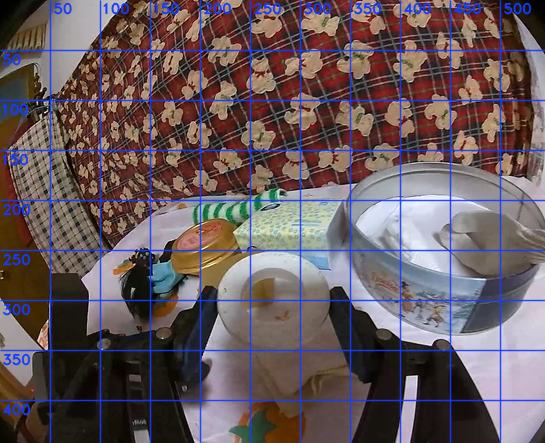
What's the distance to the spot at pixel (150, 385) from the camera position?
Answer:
The spot at pixel (150, 385) sits about 1.7 in away.
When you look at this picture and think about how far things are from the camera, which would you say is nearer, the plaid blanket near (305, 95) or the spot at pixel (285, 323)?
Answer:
The closer one is the spot at pixel (285, 323).
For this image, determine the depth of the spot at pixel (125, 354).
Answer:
About 2.3 in.
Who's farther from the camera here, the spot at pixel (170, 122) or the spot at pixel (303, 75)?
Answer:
Probably the spot at pixel (170, 122).
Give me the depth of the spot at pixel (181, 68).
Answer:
14.9 in or so.
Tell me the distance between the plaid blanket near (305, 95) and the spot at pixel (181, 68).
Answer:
Straight line: 11.6 in.
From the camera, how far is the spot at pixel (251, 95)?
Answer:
Estimated at 15.3 in.
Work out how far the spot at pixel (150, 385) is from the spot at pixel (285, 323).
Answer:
About 2.8 in apart.
